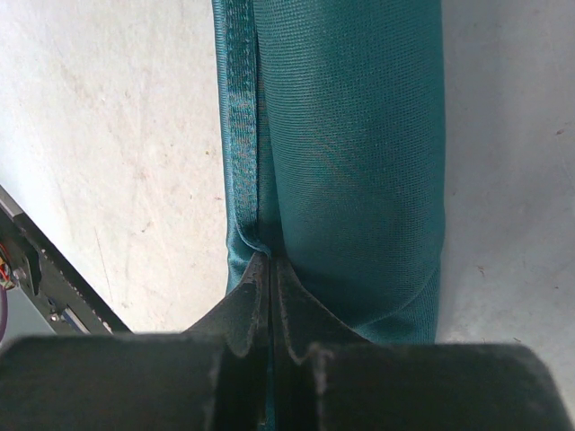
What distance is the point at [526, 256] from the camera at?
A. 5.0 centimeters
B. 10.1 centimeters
B. 10.1 centimeters
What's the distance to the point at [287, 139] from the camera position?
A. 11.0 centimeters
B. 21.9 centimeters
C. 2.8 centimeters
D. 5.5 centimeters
A. 11.0 centimeters
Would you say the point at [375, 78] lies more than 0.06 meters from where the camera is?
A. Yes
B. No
A. Yes
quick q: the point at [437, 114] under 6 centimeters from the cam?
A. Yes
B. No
B. No
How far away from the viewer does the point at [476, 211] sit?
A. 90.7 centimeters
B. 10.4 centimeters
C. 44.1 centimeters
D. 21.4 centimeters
B. 10.4 centimeters
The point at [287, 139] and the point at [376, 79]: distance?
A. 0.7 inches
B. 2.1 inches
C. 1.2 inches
C. 1.2 inches
